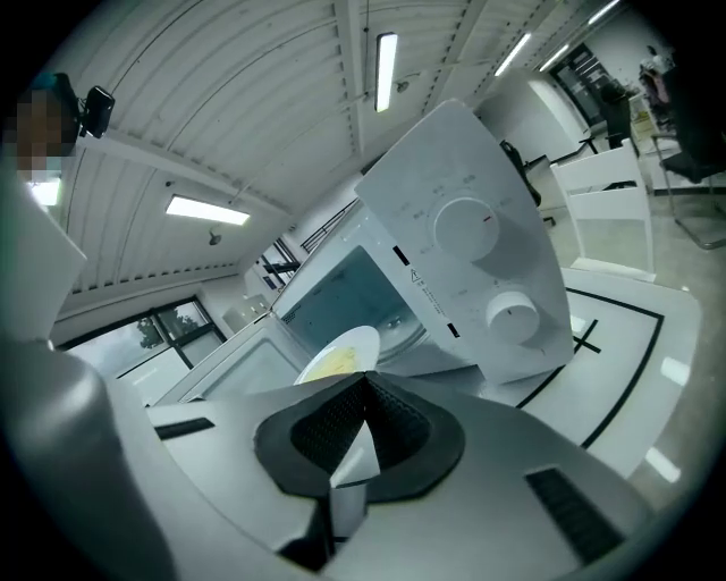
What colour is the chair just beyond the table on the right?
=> white
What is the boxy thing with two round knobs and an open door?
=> a microwave
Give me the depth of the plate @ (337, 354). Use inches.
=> 8.3
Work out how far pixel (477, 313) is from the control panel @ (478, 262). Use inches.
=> 1.8
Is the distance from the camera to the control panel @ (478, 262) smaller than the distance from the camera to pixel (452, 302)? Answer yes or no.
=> yes
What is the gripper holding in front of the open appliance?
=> a plate
